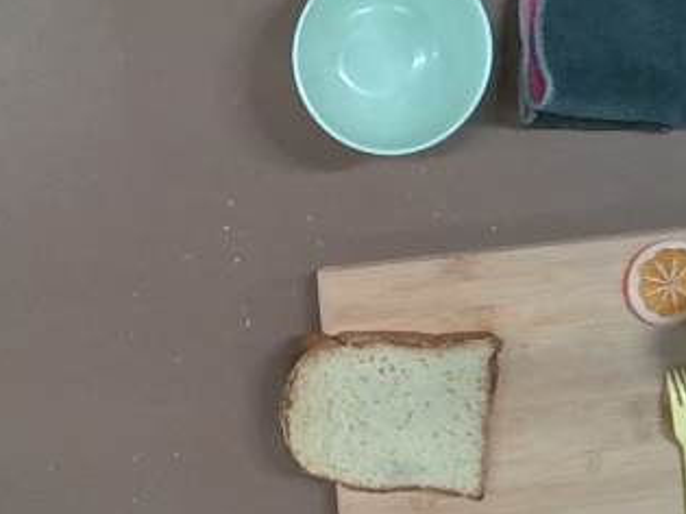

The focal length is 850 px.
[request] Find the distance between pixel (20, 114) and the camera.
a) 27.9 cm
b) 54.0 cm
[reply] b
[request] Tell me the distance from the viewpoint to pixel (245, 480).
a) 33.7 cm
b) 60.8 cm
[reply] b
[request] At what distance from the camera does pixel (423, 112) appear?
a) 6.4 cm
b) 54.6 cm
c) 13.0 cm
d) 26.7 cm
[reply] b
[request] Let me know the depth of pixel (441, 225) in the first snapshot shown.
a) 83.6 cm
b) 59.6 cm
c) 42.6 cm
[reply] b
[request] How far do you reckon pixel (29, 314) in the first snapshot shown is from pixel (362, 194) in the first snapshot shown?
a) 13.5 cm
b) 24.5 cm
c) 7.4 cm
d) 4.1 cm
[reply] b
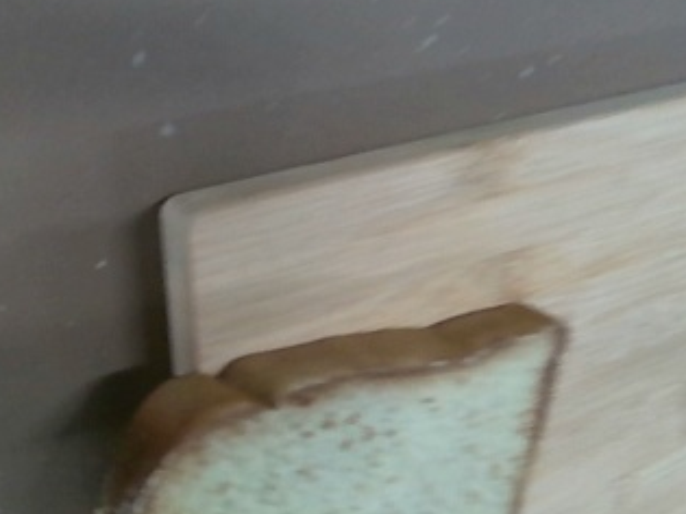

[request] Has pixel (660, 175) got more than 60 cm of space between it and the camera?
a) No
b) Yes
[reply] a
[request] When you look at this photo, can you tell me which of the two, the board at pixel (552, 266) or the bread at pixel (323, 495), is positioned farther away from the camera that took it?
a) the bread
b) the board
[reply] b
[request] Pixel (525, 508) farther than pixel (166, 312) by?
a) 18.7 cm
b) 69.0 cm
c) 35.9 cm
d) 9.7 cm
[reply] d
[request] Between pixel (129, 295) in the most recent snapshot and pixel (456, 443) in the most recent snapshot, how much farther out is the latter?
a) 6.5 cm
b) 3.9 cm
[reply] b
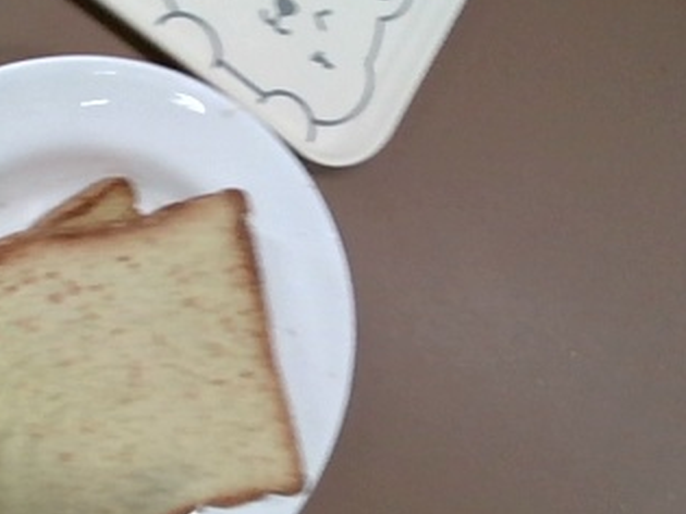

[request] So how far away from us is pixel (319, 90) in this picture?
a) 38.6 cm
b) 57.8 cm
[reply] a
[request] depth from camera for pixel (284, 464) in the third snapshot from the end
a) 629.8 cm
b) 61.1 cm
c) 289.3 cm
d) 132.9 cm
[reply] b
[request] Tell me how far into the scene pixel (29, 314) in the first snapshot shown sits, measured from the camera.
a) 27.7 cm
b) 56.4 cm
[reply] b
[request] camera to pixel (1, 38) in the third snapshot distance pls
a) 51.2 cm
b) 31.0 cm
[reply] b
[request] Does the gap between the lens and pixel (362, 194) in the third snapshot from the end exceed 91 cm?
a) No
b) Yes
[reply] a
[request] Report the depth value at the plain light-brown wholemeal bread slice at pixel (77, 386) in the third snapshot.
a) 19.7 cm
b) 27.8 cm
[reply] b
